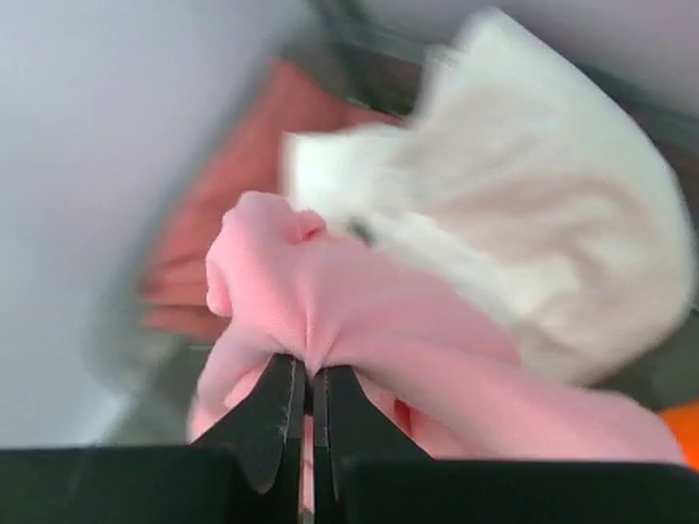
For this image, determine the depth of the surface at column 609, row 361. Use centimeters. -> Somewhere near 33.0 cm.
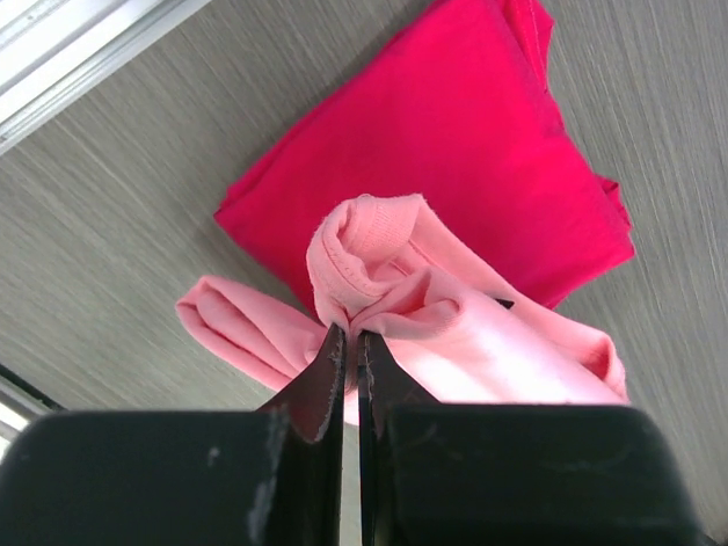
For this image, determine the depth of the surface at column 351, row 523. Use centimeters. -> Somewhere near 9.2 cm.
